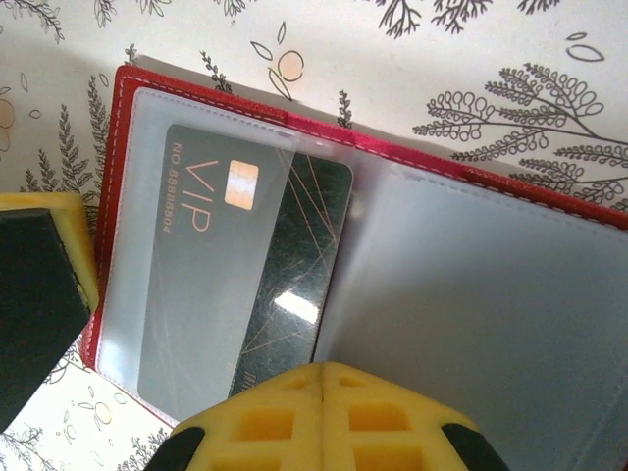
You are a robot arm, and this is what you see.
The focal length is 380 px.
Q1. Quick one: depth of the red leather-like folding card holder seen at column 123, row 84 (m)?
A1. 0.113 m

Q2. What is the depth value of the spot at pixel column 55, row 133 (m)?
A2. 0.136 m

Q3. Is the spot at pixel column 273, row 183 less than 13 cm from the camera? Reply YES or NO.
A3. YES

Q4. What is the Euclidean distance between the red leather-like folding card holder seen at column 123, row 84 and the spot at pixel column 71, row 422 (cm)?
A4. 13.8 cm

